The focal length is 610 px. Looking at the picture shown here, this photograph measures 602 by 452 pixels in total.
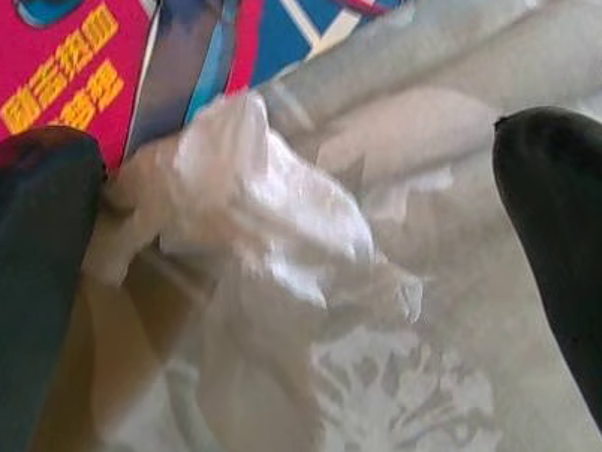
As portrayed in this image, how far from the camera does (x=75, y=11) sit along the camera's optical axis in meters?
0.101

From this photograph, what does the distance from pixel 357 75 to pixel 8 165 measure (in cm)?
7.0

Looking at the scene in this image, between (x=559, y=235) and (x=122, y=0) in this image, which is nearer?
(x=559, y=235)

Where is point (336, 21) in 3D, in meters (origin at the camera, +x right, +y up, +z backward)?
(0.007, 0.041, -0.118)

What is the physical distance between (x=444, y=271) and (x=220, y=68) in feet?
0.204

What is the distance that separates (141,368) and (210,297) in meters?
0.020

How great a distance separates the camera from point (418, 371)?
0.436ft

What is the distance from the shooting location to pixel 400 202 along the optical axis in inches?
4.79

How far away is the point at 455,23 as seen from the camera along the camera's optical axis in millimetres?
122

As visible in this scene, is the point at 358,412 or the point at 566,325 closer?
the point at 566,325

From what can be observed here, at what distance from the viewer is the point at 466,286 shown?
131 millimetres

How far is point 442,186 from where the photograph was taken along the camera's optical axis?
122 mm

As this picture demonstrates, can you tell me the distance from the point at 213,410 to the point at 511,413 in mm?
66

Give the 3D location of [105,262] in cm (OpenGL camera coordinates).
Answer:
(-3.4, -0.6, -10.5)

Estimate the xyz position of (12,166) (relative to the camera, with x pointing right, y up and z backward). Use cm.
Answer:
(-3.5, 0.7, -7.1)

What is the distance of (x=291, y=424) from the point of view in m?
0.128

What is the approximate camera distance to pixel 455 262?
0.128 meters

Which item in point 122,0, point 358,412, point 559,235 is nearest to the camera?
point 559,235

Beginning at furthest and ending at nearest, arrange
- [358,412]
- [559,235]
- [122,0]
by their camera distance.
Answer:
[358,412] > [122,0] > [559,235]

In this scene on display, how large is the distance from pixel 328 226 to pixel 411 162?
3.5 centimetres

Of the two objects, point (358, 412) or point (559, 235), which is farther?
point (358, 412)

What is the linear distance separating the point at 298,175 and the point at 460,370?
68mm

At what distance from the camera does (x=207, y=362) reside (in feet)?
0.397
